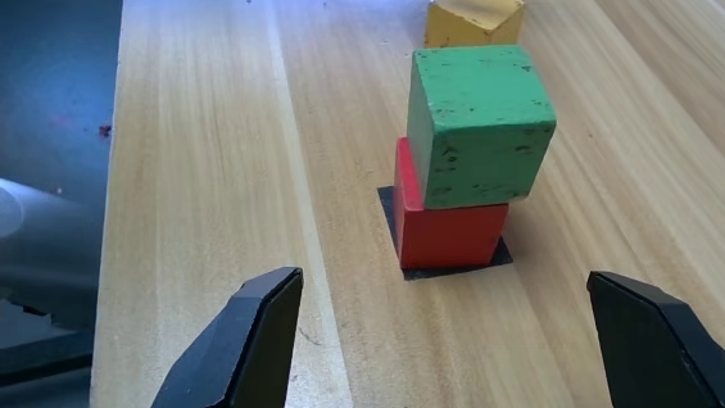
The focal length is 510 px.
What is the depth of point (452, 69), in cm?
16.4
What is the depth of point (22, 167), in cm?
115.3
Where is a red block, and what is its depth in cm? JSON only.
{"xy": [460, 236], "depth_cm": 19.4}
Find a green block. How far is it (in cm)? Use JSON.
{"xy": [480, 109], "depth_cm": 15.3}
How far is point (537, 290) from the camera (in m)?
0.208
